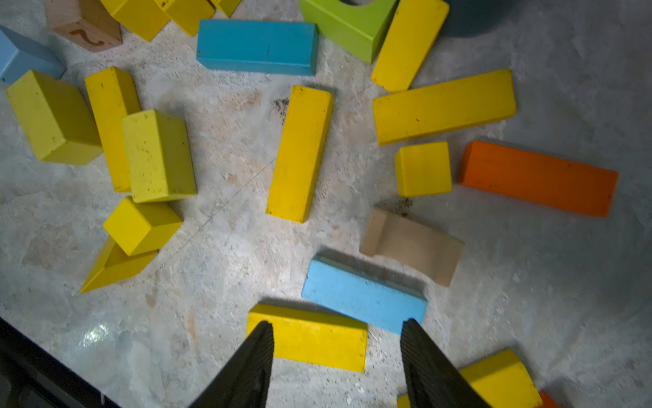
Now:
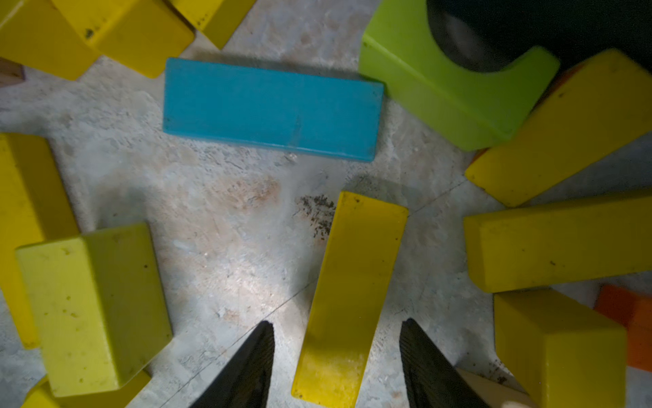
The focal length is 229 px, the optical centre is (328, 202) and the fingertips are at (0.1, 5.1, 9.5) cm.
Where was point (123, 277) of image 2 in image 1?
[171, 142]
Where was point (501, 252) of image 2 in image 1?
[386, 115]
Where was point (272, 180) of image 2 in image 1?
[257, 91]
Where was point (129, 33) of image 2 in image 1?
[181, 7]
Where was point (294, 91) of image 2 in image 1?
[267, 32]
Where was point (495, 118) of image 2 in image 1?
[367, 30]
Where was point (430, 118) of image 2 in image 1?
[344, 43]
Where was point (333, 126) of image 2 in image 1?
[288, 50]
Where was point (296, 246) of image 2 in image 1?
[271, 131]
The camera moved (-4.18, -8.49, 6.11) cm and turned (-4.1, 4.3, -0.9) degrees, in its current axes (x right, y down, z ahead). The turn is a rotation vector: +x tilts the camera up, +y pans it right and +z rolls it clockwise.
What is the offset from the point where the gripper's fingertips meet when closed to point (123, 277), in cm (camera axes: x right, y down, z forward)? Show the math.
Match in image 1: (171, 142)
Lens distortion: small
With the camera's turn undone = (171, 142) rotated by (4.1, -4.3, 0.9) degrees = (141, 117)
Disparity in y = 117 − 277 = -160 px
Pixels from centre = 117 − 202 = -85 px
Depth = (focal length × move down − pixels from centre × move ahead) ÷ disparity = (229 × (-8.49) − (-85) × 6.11) ÷ (-160) = (-1944.21 − (-519.35)) ÷ (-160) = -1424.86 ÷ (-160) = 8.9 cm
Right of the camera ≈ -8.0 cm
Down from the camera ≈ 2.7 cm
From the fingertips = (right, down, depth) − fingertips = (-8.0, 2.7, 8.9) − (0.1, 5.1, 9.5) = (-8.1, -2.4, -0.6) cm
Is that point where the fingertips would close? no
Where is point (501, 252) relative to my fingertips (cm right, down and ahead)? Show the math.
Match in image 1: (386, 115)
Lens distortion: small, but non-square pixels can throw off triangulation
Depth ≈ 9.4 cm
Right of the camera ≈ 7.1 cm
Down from the camera ≈ 1.9 cm
From the fingertips = (right, down, depth) − fingertips = (7.1, 1.9, 9.4) − (0.1, 5.1, 9.5) = (7.0, -3.2, -0.1) cm
Is that point where the fingertips would close? no
